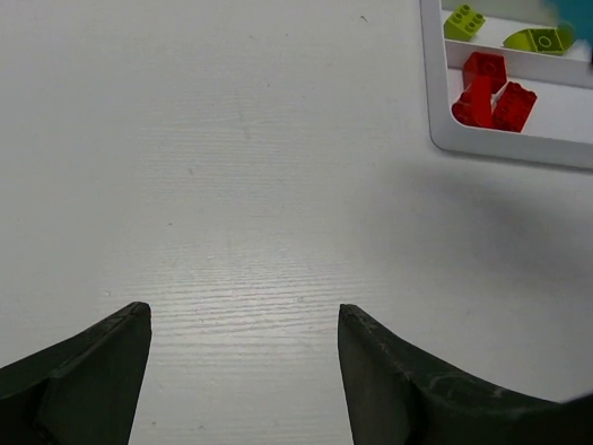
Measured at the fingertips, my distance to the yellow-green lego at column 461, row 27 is 44.9 cm.
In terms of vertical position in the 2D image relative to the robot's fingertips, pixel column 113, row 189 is further up.
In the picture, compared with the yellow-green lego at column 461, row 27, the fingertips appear lower.
